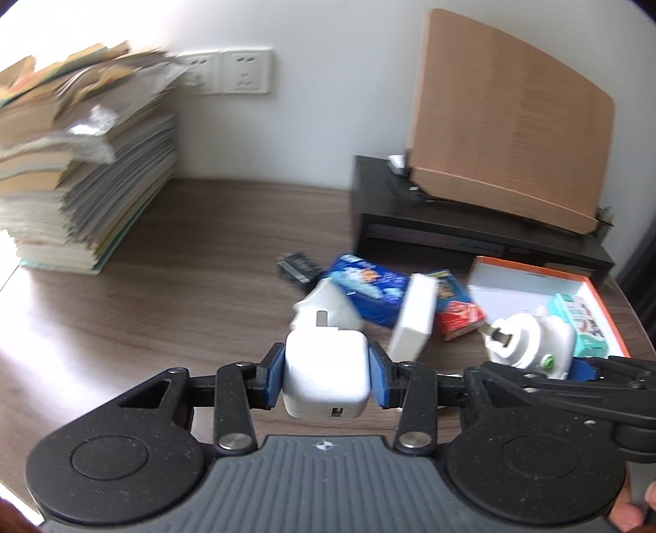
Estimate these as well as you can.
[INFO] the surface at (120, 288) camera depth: 318 millimetres
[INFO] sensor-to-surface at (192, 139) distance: 487 millimetres
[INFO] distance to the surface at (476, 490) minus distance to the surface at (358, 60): -353 millimetres
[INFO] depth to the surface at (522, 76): 295 millimetres
